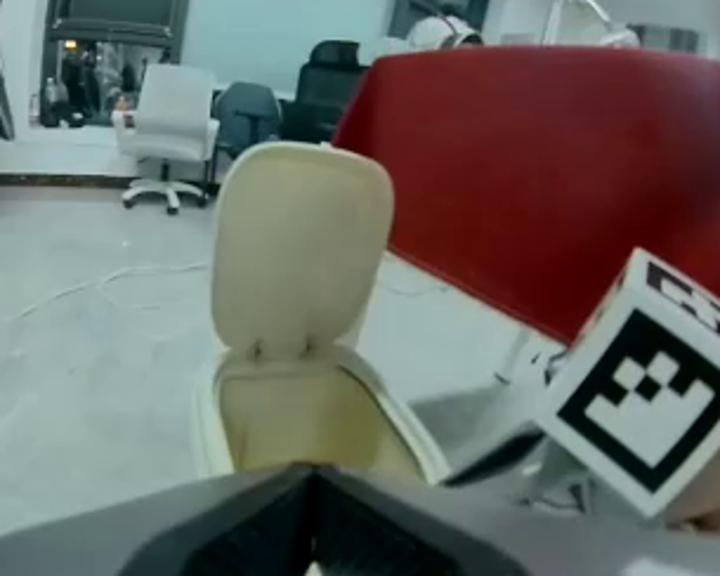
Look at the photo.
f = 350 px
the spot at x=393, y=279 depth value: 5.9 feet
measured distance the spot at x=468, y=97 to the spot at x=97, y=38: 8.9 feet
camera range to the spot at x=97, y=38: 5.6 feet
range to the spot at x=367, y=50: 8.9 feet
farther item, the spot at x=522, y=407 vs the spot at x=234, y=173: the spot at x=522, y=407
